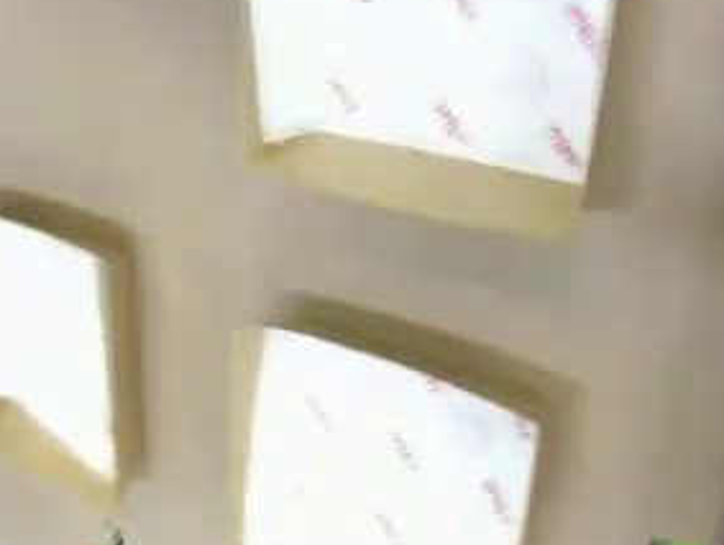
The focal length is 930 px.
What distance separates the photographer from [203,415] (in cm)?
44.1

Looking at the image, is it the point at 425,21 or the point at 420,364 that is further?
the point at 420,364

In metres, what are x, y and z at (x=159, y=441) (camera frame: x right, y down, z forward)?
(-0.105, 0.087, 0.465)

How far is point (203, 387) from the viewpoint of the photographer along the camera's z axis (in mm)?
435

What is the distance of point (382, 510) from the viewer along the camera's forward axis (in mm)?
394

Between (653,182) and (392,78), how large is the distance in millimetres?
102

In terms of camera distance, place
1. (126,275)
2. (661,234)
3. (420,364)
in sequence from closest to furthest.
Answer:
(661,234), (420,364), (126,275)

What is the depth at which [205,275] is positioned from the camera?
412mm

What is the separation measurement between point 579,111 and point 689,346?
8.9 centimetres

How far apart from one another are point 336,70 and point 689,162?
0.437 feet

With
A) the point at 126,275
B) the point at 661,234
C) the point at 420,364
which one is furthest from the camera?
the point at 126,275

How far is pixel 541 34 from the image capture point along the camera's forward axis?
0.985ft

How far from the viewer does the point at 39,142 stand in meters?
0.445

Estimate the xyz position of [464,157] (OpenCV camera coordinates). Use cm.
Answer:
(3.7, -4.1, 32.9)

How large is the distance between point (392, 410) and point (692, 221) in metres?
0.142

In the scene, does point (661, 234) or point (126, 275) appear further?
point (126, 275)

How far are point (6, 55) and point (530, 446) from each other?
31.6cm

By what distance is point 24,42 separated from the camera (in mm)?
429

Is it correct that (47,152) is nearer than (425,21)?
No

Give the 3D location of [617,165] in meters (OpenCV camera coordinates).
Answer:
(0.086, -0.036, 0.301)

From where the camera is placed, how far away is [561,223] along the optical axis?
31.3 centimetres

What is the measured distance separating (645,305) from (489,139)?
80 mm

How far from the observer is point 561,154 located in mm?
310
